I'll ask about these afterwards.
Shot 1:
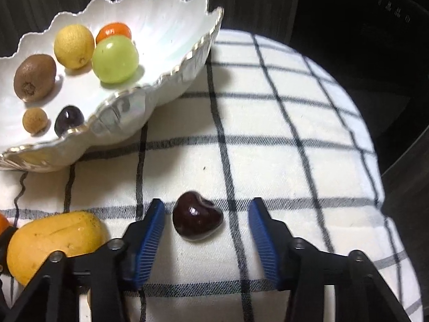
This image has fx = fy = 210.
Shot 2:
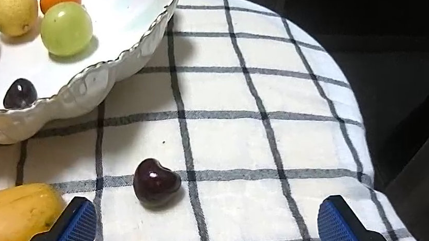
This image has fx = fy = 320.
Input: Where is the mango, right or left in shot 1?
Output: Left.
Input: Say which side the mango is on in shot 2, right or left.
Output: Left.
